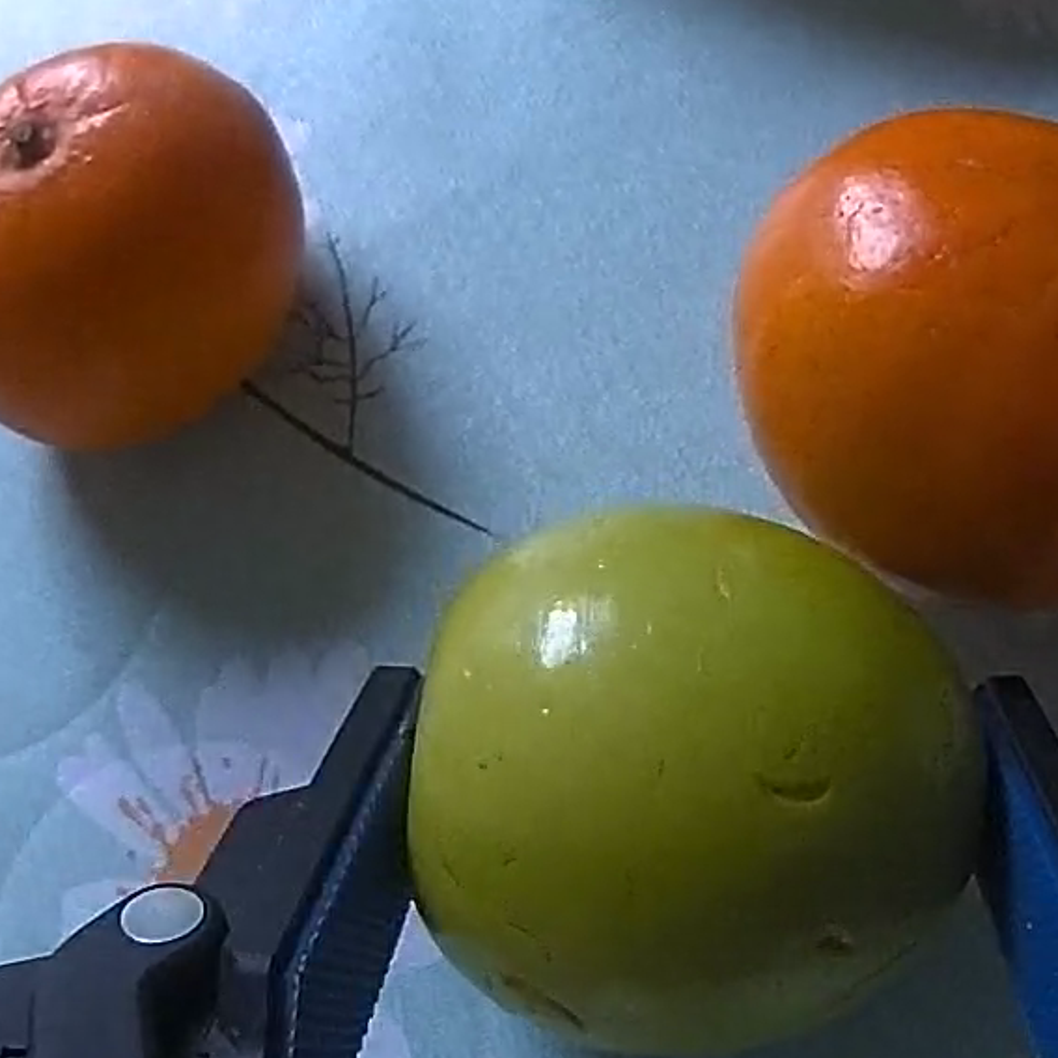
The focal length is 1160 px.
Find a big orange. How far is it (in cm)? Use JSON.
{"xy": [986, 334], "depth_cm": 10.3}
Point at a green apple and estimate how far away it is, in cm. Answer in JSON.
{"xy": [695, 756], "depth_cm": 8.3}
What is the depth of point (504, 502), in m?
0.15
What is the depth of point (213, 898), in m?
0.07
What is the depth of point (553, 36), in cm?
18.8
